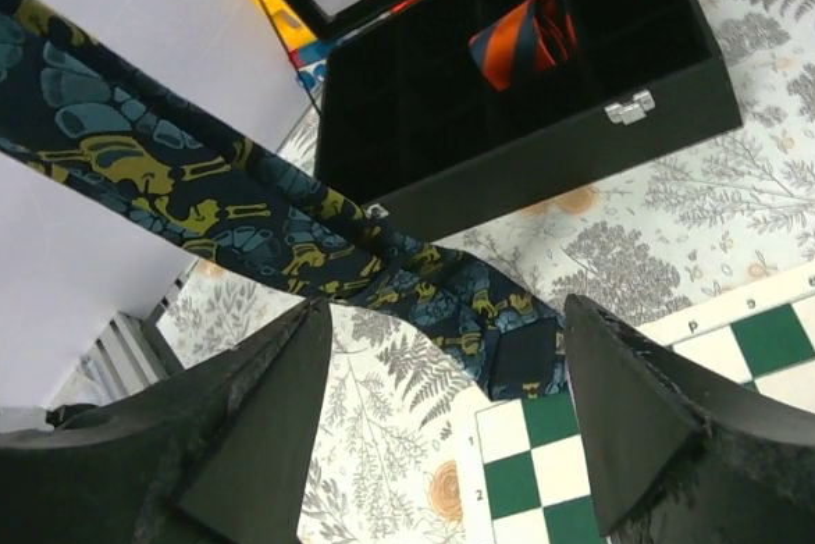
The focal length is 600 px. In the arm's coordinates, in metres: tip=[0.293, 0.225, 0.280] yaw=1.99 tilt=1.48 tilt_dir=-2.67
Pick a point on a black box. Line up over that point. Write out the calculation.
Black box: pixel (429, 132)
Spot straight below the gripper: (703, 490)
Gap right in the picture ≈ -0.158 m
Gap up in the picture ≈ 0.311 m
Picture right, in the arm's axes = (cos(yaw), sin(yaw)) = (cos(1.99), sin(1.99)) = (-0.407, 0.913)
Picture up, in the arm's axes = (-sin(yaw), cos(yaw)) = (-0.913, -0.407)
Move = gap right · picture right + gap up · picture up = -0.158 · (-0.407, 0.913) + 0.311 · (-0.913, -0.407) = (-0.220, -0.271) m
Target = tip + move = (0.293, 0.225) + (-0.220, -0.271) = (0.073, -0.046) m
Length of the move = √((-0.220)² + (-0.271)²) = 0.349 m
Lined up before moving (within 0.02 m)? 0.349 ≥ 0.02, so no
